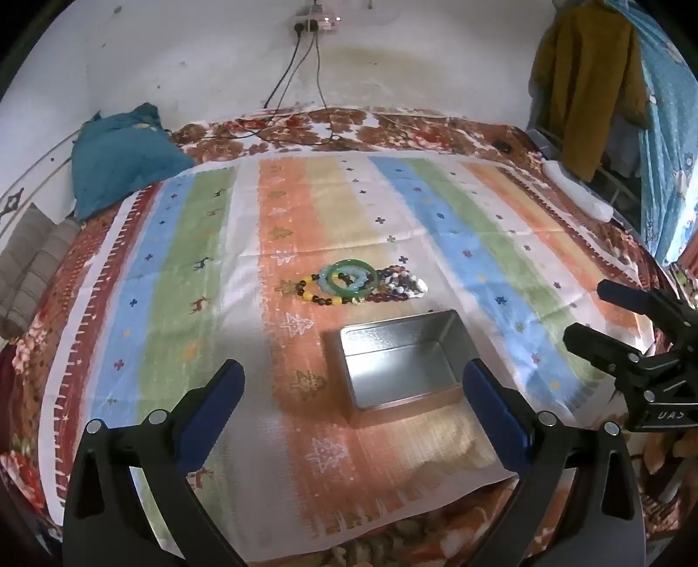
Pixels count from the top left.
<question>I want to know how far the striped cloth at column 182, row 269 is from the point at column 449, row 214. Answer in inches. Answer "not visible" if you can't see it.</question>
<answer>21.7</answer>
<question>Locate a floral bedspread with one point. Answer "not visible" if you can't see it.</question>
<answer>column 393, row 126</answer>
